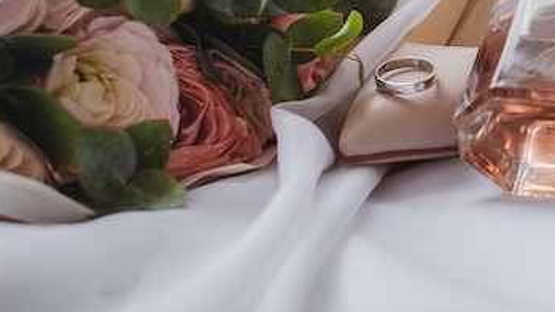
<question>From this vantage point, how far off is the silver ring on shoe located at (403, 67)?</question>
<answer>about 21.5 inches</answer>
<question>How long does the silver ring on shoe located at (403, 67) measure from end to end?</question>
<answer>about 0.9 inches</answer>
